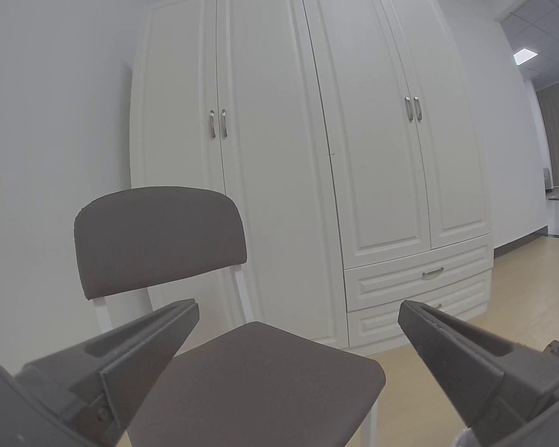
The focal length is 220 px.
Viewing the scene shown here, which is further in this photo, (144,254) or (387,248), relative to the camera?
(387,248)

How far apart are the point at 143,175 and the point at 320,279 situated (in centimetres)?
80.2

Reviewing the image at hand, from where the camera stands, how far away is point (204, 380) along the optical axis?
358 mm

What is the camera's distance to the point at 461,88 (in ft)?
2.384

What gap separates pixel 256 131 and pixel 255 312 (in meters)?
0.689

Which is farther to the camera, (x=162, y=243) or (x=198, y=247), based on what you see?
(x=198, y=247)

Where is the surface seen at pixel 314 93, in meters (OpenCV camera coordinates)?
(0.130, -0.496, 0.752)

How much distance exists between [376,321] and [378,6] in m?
1.462

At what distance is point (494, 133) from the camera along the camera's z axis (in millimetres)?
1268

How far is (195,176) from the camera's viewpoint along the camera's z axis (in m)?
0.795

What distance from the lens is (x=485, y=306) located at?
2.804ft

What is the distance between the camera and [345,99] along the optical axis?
2.469ft

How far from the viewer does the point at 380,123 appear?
0.761 meters

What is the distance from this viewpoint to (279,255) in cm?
82.5

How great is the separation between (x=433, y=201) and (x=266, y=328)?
2.627 ft

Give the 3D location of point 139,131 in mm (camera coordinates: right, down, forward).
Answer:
(-579, -359, 776)

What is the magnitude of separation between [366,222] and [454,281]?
539 mm

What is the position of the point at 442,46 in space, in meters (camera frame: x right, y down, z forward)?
(0.799, -0.849, 0.701)

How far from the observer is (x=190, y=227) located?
1.600ft

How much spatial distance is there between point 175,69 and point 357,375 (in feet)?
3.717

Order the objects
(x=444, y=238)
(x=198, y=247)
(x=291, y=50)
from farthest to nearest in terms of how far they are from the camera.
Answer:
(x=444, y=238) → (x=291, y=50) → (x=198, y=247)

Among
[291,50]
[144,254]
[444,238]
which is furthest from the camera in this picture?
[444,238]
